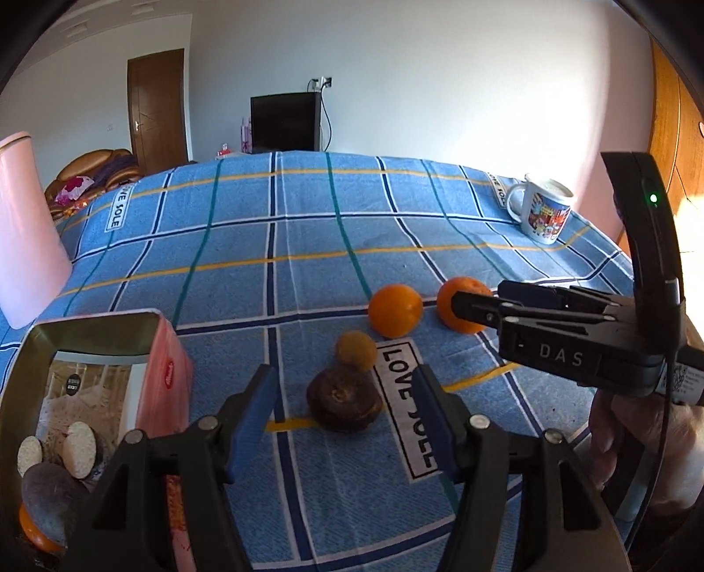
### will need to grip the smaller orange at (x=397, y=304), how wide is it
3.8 centimeters

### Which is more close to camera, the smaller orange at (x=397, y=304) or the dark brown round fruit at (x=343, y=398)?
the dark brown round fruit

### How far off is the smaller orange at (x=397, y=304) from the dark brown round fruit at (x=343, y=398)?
7.3 centimeters

